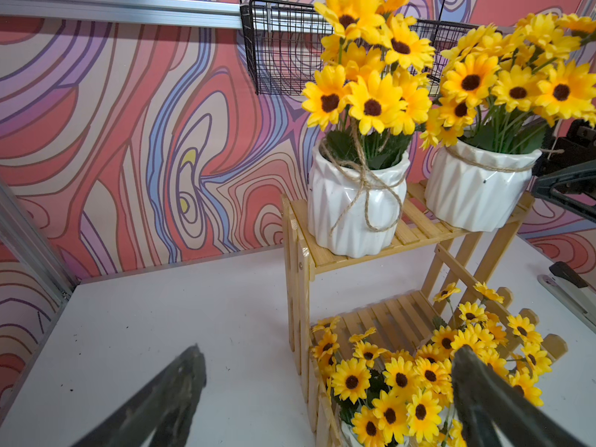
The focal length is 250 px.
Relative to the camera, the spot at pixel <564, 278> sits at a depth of 49.5 centimetres.
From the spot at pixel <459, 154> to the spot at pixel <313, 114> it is 16.6 centimetres.
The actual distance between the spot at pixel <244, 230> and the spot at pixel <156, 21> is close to 40.2 centimetres.
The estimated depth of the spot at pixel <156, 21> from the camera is 37.9 centimetres.
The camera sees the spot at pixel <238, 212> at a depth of 62.0 centimetres.
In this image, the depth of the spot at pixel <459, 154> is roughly 22.8 centimetres.
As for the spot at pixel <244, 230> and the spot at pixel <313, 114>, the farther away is the spot at pixel <244, 230>.
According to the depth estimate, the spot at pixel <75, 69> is 41.9 centimetres from the camera.
